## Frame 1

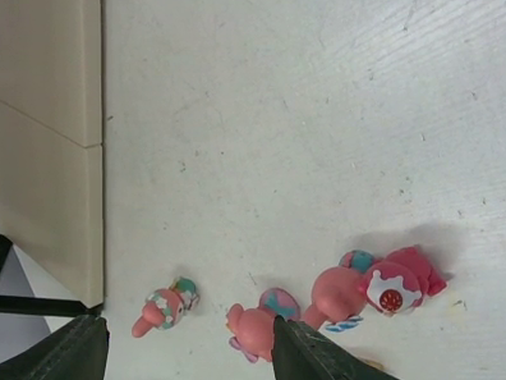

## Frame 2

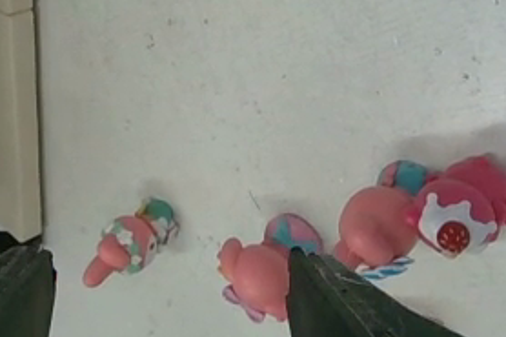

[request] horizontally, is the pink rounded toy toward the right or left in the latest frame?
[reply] left
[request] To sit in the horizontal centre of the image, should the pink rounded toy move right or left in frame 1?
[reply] left
